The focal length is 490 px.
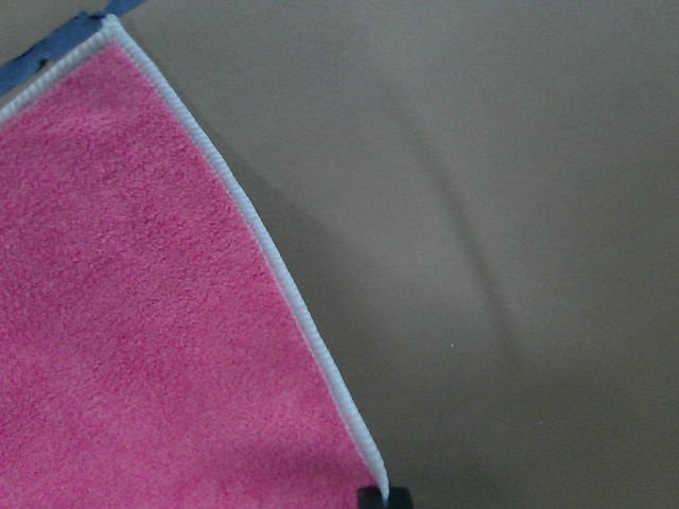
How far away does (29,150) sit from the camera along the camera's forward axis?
0.209 m

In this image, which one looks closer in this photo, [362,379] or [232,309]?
[232,309]

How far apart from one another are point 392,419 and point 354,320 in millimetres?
50

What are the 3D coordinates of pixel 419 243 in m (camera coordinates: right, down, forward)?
(0.035, -0.004, 0.216)

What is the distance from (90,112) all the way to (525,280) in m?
0.202

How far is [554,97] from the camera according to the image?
0.677 ft

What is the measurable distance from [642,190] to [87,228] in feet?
0.777

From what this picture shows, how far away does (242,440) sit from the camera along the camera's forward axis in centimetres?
20.1

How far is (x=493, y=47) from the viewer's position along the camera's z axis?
20.4cm

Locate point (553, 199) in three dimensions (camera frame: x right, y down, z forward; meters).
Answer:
(0.092, -0.023, 0.212)

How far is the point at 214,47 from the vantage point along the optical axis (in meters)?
0.206

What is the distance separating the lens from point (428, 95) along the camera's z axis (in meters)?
0.207

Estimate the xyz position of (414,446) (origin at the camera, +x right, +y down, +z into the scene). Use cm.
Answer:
(3.4, 9.0, 22.8)

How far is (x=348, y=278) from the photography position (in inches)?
8.62

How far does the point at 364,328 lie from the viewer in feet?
0.727

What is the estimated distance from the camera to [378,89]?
0.207 m

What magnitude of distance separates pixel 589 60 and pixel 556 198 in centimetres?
5.8

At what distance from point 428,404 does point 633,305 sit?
101 millimetres

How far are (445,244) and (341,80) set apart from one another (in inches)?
3.29

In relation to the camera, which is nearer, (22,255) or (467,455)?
(22,255)
